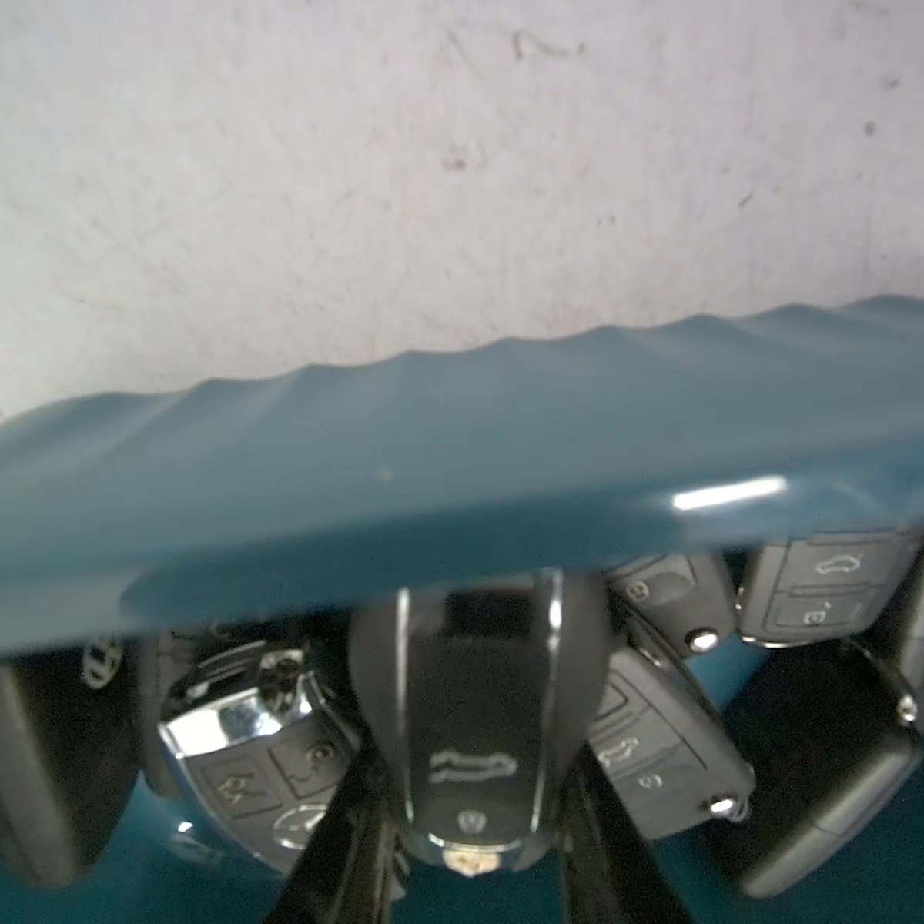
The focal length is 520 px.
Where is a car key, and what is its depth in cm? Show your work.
Position in the image: (821, 585)
Endpoints: (737, 601), (905, 573)
Apparent size = √((905 − 737)² + (601 − 573)²) = 170 px
True size ≈ 3.0 cm
Distance = focal length × true size ÷ apparent size = 520 × 3.0 ÷ 170 = 9.2 cm
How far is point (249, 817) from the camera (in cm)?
9.5
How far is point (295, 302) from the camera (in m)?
0.08
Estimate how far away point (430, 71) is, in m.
0.07
